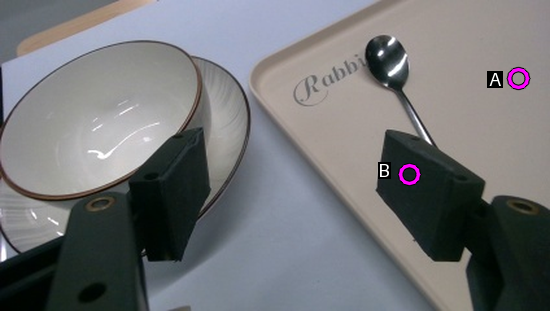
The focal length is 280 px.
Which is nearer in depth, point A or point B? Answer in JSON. {"value": "point B"}
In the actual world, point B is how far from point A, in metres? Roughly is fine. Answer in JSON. {"value_m": 0.21}
